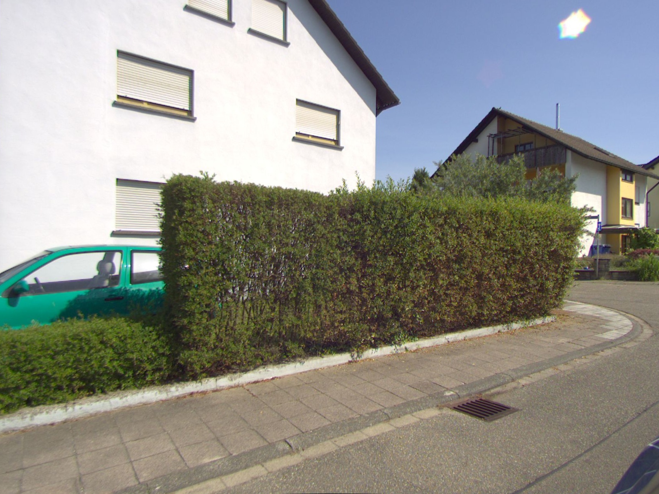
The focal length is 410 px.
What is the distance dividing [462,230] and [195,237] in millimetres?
4368

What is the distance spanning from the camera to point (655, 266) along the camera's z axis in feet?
62.3

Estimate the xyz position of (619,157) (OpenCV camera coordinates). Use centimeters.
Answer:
(2083, -621, 2914)

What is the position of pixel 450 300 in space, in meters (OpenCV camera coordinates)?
(1.94, 0.83, 6.55)

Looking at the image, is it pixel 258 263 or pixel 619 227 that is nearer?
pixel 258 263

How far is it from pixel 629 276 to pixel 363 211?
20.3 m

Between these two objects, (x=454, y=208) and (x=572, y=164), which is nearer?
(x=454, y=208)

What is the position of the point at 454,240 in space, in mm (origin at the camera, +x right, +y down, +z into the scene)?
(1860, -93, 6062)

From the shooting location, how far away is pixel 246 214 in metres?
4.38

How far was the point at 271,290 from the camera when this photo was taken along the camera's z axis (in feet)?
15.5

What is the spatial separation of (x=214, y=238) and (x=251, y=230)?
38 cm

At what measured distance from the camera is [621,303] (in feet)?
37.0

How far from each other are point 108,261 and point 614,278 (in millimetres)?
21871

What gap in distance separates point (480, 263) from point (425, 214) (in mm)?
1466

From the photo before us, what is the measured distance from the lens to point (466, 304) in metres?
6.58

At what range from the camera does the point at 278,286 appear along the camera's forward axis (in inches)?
183

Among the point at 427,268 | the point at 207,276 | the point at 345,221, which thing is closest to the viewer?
the point at 207,276

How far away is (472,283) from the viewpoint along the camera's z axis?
650 centimetres

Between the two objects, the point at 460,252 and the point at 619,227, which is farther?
the point at 619,227

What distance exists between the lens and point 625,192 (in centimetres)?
2702

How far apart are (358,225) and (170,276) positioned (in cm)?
223

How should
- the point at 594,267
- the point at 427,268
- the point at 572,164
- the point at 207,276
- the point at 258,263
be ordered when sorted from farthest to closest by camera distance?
the point at 572,164 → the point at 594,267 → the point at 427,268 → the point at 258,263 → the point at 207,276

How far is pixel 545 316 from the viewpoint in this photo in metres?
8.00
